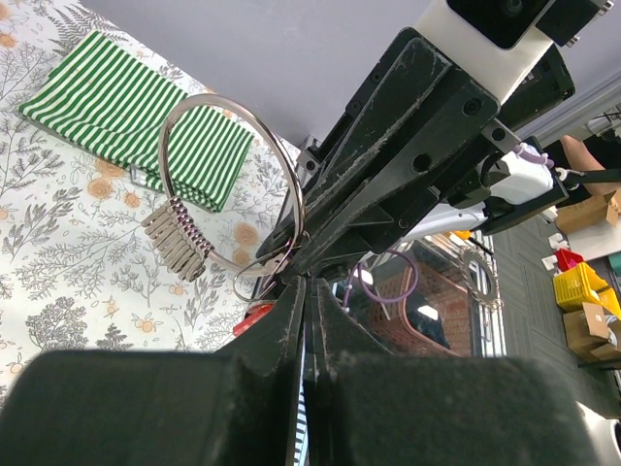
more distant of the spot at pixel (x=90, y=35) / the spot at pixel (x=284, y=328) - the spot at pixel (x=90, y=35)
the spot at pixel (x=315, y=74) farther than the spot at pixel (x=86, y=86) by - 6 inches
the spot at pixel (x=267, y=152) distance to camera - 26 inches
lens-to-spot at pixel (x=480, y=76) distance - 7 inches
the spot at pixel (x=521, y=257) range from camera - 123 inches
